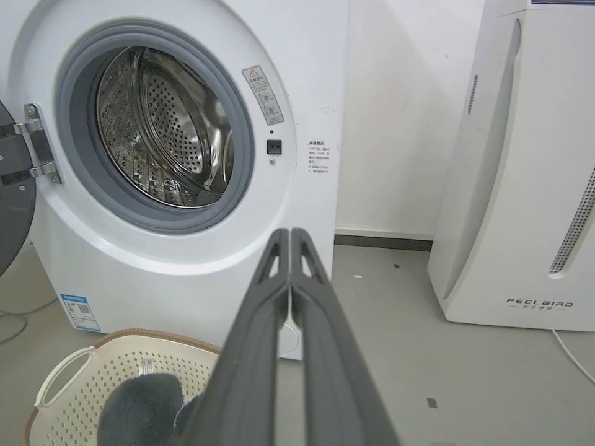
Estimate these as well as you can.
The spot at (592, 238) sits 590 mm from the camera.
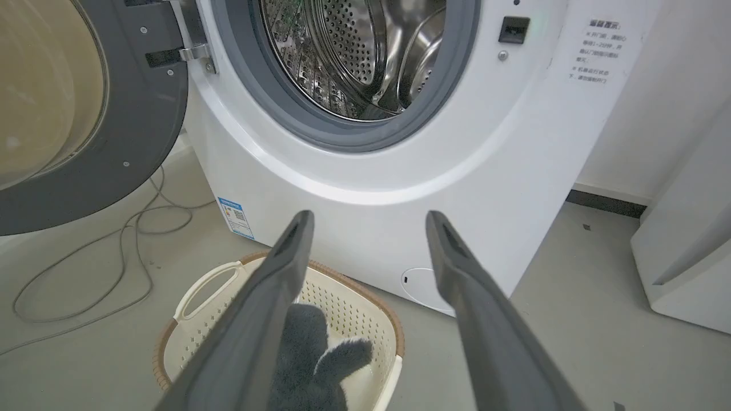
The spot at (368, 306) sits 411 mm from the camera.
